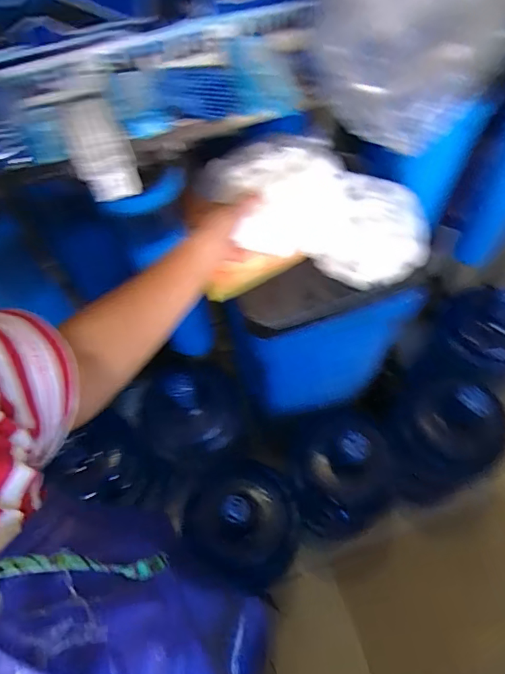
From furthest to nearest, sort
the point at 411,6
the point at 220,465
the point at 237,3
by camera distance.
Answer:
the point at 220,465 > the point at 237,3 > the point at 411,6

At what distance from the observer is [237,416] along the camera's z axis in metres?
1.058

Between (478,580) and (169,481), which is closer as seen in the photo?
(169,481)

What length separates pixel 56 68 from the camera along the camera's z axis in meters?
0.555

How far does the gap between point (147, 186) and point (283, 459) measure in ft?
2.259

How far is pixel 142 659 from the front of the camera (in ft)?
0.805

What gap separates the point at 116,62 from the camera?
0.573 metres

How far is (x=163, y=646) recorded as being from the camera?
0.263 metres

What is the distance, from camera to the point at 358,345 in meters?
1.002

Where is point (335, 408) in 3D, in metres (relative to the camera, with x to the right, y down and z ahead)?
(0.190, 0.163, 1.047)

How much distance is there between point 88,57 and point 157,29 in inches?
3.60

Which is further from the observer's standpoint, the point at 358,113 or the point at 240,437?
the point at 240,437

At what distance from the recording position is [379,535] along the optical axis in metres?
1.245

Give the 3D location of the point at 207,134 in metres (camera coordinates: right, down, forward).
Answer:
(-0.058, -0.258, 0.587)

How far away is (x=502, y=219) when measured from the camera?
3.400 feet

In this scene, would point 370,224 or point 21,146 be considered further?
point 370,224

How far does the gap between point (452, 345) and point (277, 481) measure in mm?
571

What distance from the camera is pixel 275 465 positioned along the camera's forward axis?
3.398 ft

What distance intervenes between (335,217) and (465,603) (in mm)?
1074

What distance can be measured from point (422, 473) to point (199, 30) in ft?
3.050

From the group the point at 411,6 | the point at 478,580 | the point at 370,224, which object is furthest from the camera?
the point at 478,580

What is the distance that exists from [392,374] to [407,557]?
19.18 inches

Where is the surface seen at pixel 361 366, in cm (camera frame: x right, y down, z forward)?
(24.1, 6.5, 101.5)
